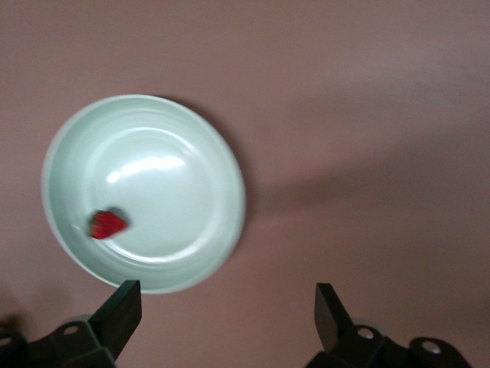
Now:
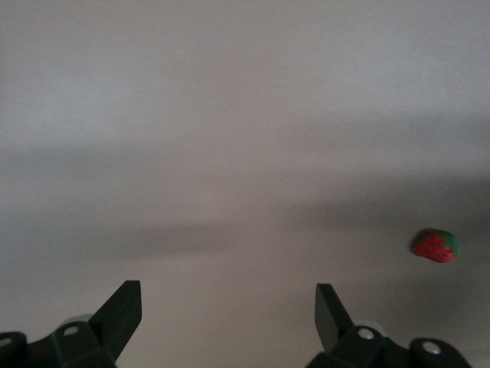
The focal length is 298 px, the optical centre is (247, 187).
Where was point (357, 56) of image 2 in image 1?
out of view
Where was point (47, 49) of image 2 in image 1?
[319, 144]
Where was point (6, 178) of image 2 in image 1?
[280, 265]
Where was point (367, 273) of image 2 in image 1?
out of view
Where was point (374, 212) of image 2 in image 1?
out of view
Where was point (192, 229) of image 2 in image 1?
[460, 286]
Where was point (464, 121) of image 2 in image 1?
out of view
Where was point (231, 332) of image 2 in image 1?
out of view
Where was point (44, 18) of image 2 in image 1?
[317, 119]
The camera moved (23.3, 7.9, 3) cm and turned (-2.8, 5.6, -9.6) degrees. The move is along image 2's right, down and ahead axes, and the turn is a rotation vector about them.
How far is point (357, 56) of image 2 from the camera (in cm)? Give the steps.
In image 1: out of view, so can't triangulate
Depth ≈ 27.2 cm
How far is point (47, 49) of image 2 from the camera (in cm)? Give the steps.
In image 1: (319, 144)
Lens distortion: small
Corrected for the turn = (319, 144) rotated by (2.8, -5.6, 9.6) degrees = (297, 140)
Parallax in x = 297 − 47 = 250 px
Pixels from centre = 297 − 247 = 50 px
Depth = (focal length × move right − pixels from centre × move ahead) / parallax = (298 × 23.3 − 50 × 3) / 250 = (6943.4 − 150) / 250 = 6793.4 / 250 = 27.2 cm
